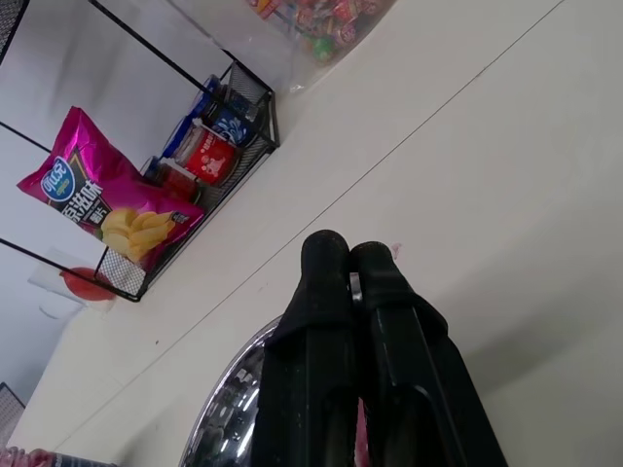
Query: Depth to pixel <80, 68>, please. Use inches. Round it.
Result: Roughly 21 inches from the viewpoint.
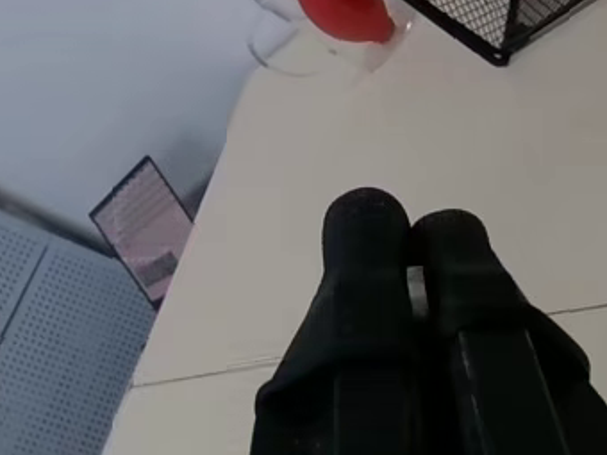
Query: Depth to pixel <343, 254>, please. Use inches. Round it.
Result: Roughly 3 inches from the viewpoint.
